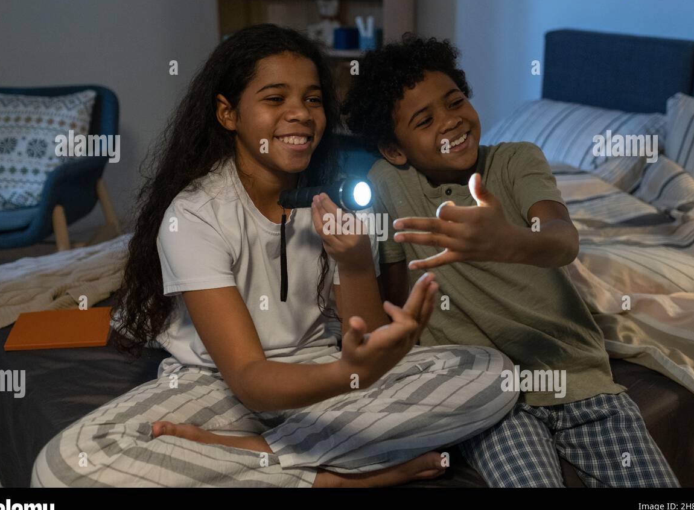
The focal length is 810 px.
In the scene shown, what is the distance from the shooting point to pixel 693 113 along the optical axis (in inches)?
90.9

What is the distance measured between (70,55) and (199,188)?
2916 mm

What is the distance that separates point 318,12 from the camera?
3.82 meters

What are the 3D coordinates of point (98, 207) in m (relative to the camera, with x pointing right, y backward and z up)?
(-1.23, -4.03, 0.23)

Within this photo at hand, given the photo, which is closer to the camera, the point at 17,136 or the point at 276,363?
the point at 276,363

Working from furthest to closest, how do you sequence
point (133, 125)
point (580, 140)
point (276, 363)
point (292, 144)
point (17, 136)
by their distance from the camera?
point (133, 125) > point (17, 136) > point (580, 140) > point (292, 144) > point (276, 363)

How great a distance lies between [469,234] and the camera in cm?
102

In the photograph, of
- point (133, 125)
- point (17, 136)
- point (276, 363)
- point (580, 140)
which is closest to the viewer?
point (276, 363)

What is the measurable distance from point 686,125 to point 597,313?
0.98m

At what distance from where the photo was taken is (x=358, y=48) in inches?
142

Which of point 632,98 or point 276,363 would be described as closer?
point 276,363

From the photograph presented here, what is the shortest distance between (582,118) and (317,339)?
1.57 meters

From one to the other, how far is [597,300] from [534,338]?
37cm

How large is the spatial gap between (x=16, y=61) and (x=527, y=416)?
132 inches

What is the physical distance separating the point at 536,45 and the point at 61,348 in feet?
7.36

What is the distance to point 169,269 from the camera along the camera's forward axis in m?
1.19

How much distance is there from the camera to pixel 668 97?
8.32 ft

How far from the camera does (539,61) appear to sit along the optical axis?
3135 millimetres

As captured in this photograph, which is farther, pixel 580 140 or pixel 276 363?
pixel 580 140

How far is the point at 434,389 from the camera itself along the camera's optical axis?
1182 mm

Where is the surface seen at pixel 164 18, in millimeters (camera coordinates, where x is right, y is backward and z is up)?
(-878, -3927, 1137)

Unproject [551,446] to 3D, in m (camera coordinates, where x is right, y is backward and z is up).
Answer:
(0.31, -1.24, -0.29)

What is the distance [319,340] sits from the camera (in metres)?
1.37
